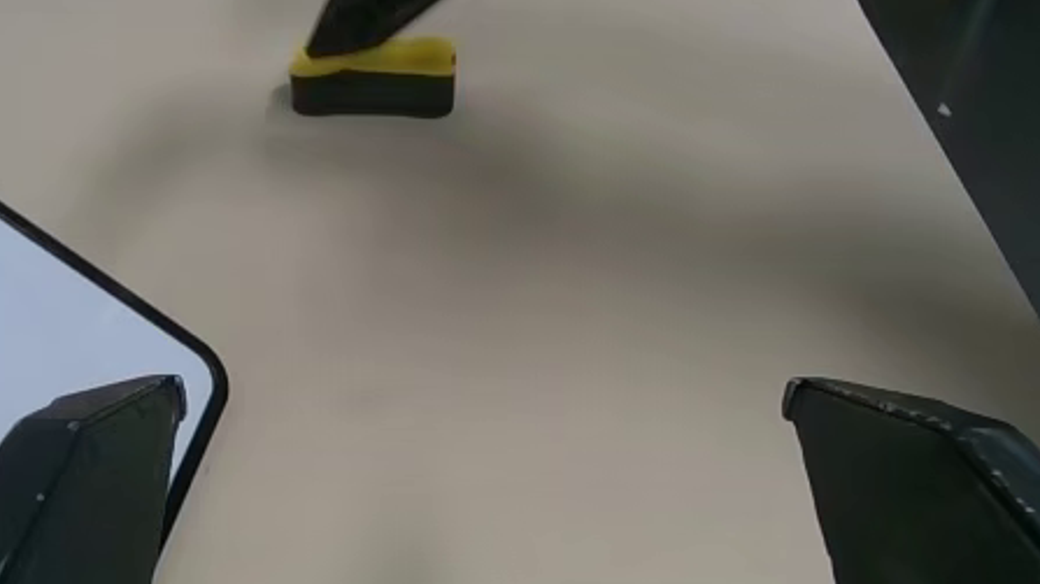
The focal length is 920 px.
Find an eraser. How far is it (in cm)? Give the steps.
Pixel: (405, 75)
Edges: (291, 77), (454, 77)
Size in pixels = 454 - 291 = 163 px
True size ≈ 6.7 cm
Distance from the camera = focal length · true size / size in pixels = 920 · 6.7 / 163 = 37.8 cm
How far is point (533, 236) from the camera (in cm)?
33.4
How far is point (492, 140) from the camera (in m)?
0.384
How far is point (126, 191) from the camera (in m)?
0.363
